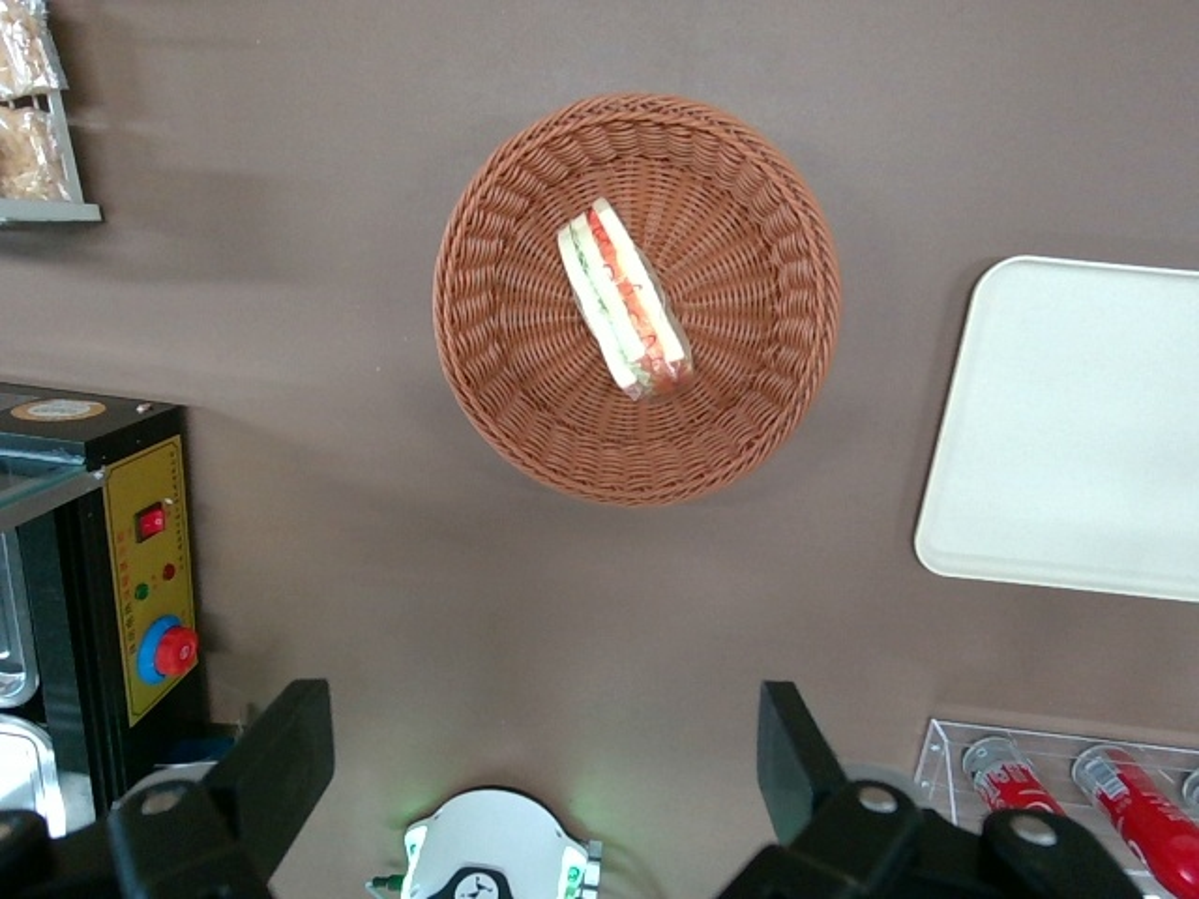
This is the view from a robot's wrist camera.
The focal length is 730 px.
(1) Can you estimate how wide the reddish-brown wicker basket at pixel (718,210) actually is?
A: 28.9cm
B: 46.1cm
Solution: A: 28.9cm
(2) Along the viewing direction, how far away is the reddish-brown wicker basket at pixel (718,210)?
A: 105.6cm
B: 207.2cm
C: 53.8cm
D: 27.4cm
Solution: C: 53.8cm
